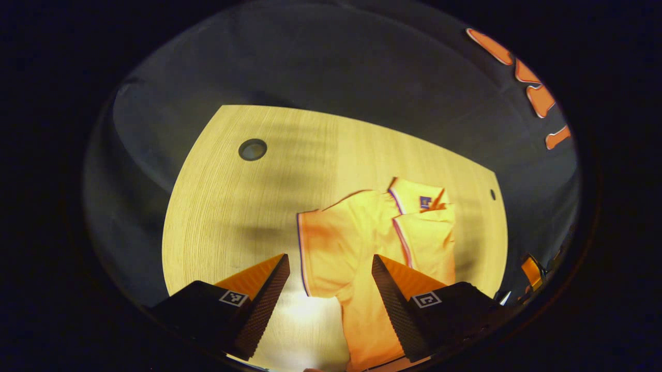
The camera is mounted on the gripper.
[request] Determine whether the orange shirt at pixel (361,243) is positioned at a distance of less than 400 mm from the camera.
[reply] yes
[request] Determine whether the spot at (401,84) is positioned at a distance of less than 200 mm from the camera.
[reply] no
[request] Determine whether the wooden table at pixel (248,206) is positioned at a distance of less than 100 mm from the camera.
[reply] no
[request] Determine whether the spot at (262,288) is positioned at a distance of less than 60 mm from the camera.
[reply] no
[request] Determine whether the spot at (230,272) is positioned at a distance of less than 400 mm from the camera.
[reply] yes
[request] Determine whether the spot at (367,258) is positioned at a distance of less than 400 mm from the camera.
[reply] yes
